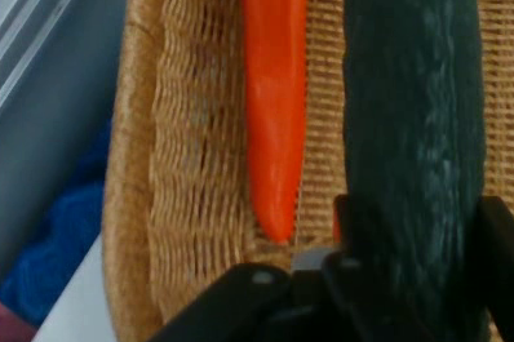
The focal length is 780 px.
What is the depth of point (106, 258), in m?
0.305
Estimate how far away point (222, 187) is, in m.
0.357
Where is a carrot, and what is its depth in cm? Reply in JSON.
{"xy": [271, 21], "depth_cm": 34.5}
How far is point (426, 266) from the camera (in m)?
0.155
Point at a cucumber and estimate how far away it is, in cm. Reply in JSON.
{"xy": [413, 47], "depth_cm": 16.1}
